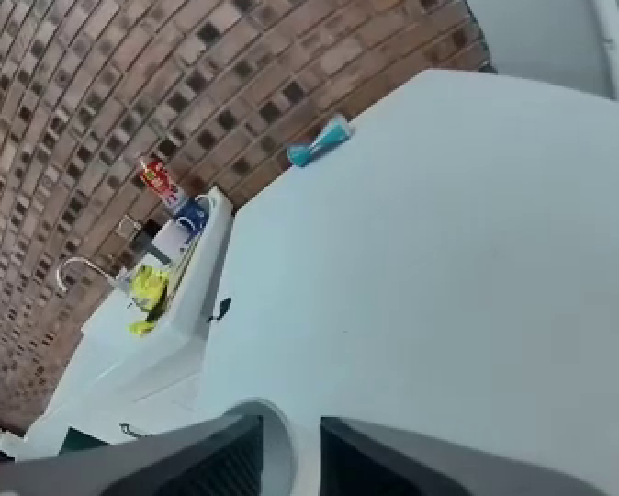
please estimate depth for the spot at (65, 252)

Depth: 83.2 centimeters.

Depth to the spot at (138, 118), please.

Approximately 64.0 centimeters.

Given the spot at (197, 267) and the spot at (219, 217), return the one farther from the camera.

The spot at (219, 217) is farther.

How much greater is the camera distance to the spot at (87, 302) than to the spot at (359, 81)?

Estimated 31.7 centimeters.

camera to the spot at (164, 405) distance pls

It's roughly 60.0 centimeters from the lens.

